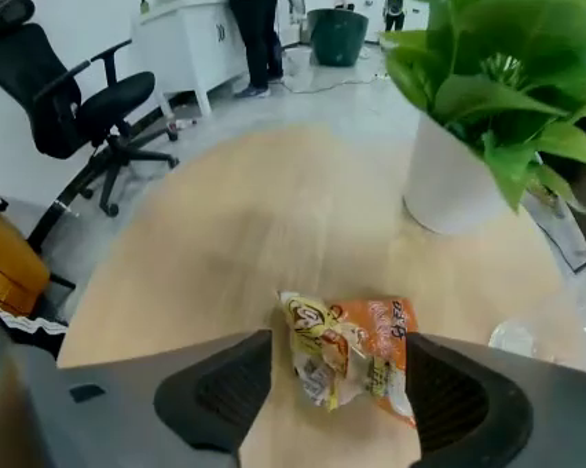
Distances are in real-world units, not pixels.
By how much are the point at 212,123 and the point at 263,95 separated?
50.0 cm

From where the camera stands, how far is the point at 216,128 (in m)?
1.267

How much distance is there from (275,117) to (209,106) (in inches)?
25.11

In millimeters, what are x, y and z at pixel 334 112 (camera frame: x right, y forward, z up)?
(270, 1313, 860)

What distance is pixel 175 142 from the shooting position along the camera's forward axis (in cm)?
122.6

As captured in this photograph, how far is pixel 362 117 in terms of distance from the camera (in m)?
1.261

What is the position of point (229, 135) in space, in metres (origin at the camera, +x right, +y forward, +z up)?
(-0.402, 1.200, 0.590)

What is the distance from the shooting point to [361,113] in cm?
129.9

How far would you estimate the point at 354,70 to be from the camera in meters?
1.989

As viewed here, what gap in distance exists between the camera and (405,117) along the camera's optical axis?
49.72 inches

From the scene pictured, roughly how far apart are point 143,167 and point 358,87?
1.847 metres

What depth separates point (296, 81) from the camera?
1.727 m

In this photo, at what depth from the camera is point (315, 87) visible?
162.6 cm

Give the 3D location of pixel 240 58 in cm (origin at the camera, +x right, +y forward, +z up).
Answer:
(-51.5, 148.2, 148.5)

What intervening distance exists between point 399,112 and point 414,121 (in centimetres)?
16.7

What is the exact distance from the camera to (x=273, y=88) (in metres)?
1.637
